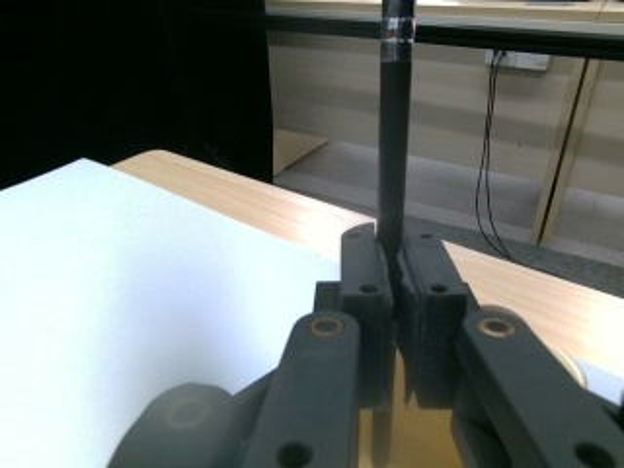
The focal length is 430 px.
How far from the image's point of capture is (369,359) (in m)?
0.079

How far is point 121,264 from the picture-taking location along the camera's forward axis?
382 millimetres

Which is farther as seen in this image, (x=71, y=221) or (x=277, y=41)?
(x=277, y=41)

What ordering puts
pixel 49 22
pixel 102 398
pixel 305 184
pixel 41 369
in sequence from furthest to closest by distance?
pixel 305 184 > pixel 49 22 > pixel 41 369 > pixel 102 398

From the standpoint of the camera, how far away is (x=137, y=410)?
26.0cm

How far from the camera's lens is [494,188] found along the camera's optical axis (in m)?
1.390

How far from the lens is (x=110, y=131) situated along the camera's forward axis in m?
1.106

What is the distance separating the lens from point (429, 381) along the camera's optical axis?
79 millimetres

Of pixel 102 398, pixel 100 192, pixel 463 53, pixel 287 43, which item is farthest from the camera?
pixel 287 43

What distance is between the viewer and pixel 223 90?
1285 mm

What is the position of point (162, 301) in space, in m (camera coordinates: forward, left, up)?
(0.338, 0.114, -0.052)

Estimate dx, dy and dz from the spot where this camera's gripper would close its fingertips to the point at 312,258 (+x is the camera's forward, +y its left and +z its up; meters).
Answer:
(0.255, 0.017, -0.015)

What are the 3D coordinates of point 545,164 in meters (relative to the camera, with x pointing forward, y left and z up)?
(1.245, -0.720, 0.214)

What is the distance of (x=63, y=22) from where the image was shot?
3.103 feet

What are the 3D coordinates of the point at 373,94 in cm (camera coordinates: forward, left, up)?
(145.8, -21.6, 48.5)

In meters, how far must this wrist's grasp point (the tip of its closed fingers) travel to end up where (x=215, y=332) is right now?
0.222

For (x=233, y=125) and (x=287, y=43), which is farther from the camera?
(x=287, y=43)

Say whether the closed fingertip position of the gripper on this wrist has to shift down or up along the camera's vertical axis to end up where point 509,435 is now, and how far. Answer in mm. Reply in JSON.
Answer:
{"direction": "down", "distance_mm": 19}

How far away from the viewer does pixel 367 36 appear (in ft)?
3.238

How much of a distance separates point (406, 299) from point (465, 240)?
1.483m

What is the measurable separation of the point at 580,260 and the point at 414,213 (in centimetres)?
59.8

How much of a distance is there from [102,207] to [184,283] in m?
0.182

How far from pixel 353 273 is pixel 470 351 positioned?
0.029 metres

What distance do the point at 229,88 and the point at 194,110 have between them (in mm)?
127

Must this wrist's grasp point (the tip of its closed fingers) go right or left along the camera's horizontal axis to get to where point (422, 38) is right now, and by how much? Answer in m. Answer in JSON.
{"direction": "right", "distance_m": 0.225}

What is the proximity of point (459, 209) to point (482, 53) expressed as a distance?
0.552 metres

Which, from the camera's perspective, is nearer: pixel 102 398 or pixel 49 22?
pixel 102 398
